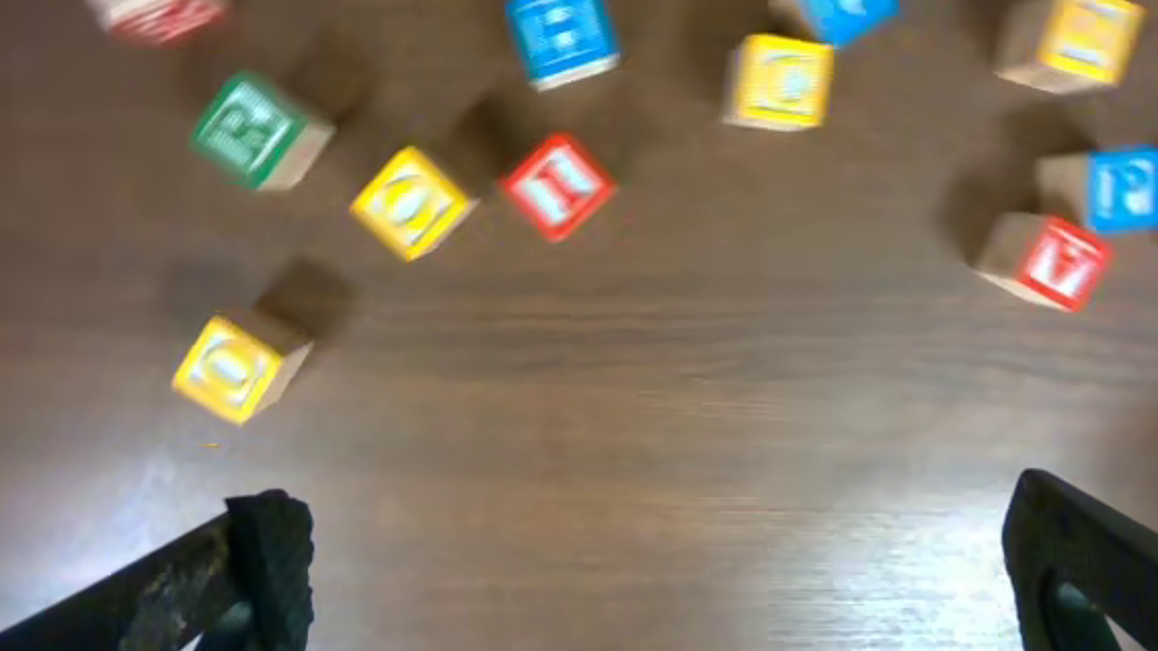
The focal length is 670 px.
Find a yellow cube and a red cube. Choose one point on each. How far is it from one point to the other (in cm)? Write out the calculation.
Yellow cube: pixel (409, 200), depth: about 24.1 cm
Red cube: pixel (559, 185), depth: about 24.5 cm
Gap across the image: about 5.4 cm
Depth gap = 24.5 - 24.1 = 0.4 cm
Distance = sqrt(gap across the image^2 + depth gap^2) = sqrt(5.4^2 + 0.4^2) = 5.4 cm
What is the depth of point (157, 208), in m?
0.264
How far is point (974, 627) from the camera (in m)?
0.325
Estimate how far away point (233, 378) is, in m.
0.247
